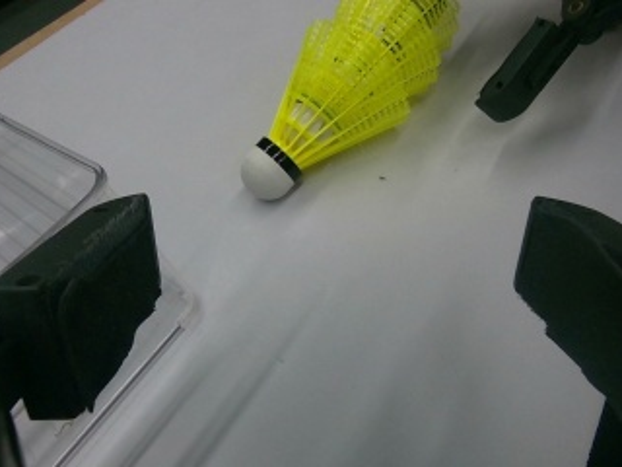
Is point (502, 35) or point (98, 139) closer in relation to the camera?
point (502, 35)

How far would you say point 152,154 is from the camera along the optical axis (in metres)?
0.260

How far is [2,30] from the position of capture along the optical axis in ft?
4.775

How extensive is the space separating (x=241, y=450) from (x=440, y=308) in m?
0.088

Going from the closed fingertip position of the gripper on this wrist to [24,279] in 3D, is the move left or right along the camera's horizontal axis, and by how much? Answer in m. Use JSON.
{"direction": "left", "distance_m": 0.050}

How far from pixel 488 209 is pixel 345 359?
0.298 ft

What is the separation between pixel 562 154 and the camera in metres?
0.194

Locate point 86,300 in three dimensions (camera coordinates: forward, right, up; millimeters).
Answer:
(72, -38, -11)

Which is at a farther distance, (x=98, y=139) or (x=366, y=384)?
(x=98, y=139)

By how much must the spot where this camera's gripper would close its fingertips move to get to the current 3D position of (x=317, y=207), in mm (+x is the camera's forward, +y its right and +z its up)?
(98, -1, 8)

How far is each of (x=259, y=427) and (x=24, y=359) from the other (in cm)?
9.8

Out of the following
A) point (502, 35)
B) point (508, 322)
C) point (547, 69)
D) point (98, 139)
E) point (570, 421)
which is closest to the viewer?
point (570, 421)

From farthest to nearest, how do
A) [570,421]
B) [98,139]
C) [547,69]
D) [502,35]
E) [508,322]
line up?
[98,139] > [502,35] > [547,69] > [508,322] > [570,421]

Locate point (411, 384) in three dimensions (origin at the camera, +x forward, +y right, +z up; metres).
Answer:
(0.146, 0.035, -0.052)

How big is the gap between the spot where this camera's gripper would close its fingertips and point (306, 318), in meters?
0.074

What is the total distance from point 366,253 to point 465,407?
2.81 inches

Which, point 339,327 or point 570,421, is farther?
point 339,327

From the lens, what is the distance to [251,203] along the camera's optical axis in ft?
0.710

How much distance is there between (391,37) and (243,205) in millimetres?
110

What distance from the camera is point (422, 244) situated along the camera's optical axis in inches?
7.10

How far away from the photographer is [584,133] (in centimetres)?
20.0

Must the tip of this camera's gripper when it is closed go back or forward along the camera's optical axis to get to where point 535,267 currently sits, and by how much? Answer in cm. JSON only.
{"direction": "back", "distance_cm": 2.1}

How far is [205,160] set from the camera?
0.806ft

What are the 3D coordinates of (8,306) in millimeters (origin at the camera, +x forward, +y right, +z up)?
(64, -46, -11)

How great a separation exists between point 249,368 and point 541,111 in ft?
0.620

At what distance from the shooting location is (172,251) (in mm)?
207

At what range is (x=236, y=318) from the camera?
0.580ft
